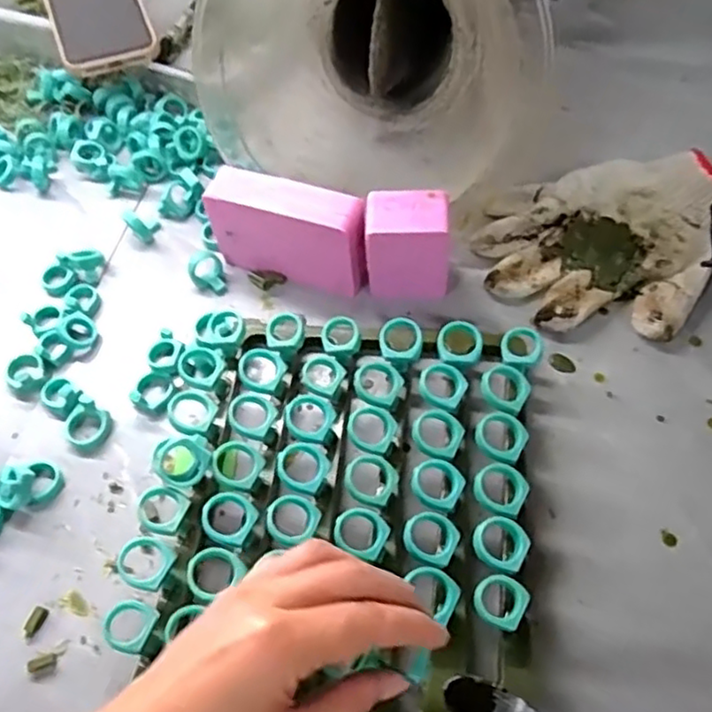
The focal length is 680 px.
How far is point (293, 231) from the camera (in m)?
0.461
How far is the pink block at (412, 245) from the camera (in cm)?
46.5
